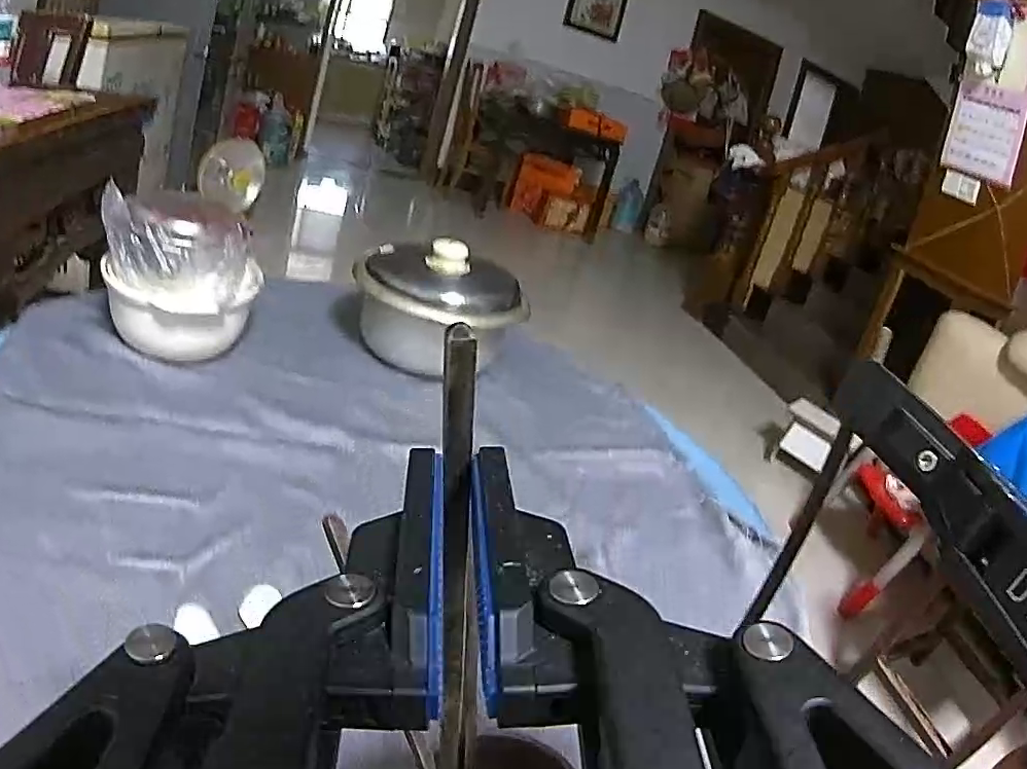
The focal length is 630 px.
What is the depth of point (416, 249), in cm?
79.0
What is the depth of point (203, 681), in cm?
6.5
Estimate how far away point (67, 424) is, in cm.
48.3
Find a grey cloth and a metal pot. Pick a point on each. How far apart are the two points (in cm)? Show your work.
Grey cloth: at (100, 486), depth ~ 43.2 cm
Metal pot: at (415, 287), depth ~ 71.2 cm
Offset across the image ~ 28.9 cm
Depth offset = 71.2 - 43.2 = 28.0 cm
Total distance = sqrt(offset across the image**2 + depth offset**2) = sqrt(28.9**2 + 28.0**2) = 40.2 cm
